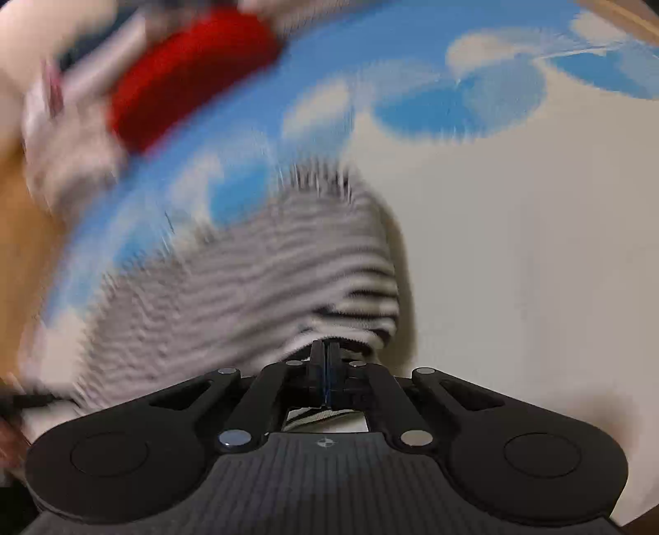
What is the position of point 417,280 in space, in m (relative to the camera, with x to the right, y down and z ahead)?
(0.071, 0.002, 0.243)

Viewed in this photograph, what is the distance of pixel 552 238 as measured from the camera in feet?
0.651

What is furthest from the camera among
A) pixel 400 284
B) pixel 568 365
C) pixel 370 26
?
pixel 370 26

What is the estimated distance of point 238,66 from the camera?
671mm

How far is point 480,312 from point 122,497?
226 mm

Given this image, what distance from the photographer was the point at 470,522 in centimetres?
3.3

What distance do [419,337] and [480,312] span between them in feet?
0.164

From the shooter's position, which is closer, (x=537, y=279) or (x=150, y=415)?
(x=150, y=415)

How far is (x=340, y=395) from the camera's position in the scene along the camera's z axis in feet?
0.302

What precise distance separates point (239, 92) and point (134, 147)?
0.435 m

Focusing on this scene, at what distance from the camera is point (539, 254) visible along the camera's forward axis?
20.0 centimetres

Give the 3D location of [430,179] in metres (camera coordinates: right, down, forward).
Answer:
(0.100, -0.097, 0.282)

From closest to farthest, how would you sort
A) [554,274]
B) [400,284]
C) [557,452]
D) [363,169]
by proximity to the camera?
1. [557,452]
2. [554,274]
3. [400,284]
4. [363,169]

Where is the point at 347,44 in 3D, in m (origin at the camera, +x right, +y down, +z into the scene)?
(0.042, -0.536, 0.557)

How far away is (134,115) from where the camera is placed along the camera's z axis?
0.700 metres

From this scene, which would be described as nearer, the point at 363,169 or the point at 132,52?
the point at 363,169

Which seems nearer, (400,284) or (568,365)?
(568,365)

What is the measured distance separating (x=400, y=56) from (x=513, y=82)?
8.96 inches

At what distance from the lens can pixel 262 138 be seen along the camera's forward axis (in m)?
0.491

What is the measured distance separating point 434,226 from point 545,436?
0.745ft

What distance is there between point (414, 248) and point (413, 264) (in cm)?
1.6

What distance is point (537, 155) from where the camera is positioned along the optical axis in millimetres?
234

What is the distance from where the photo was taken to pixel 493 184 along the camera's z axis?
245 mm
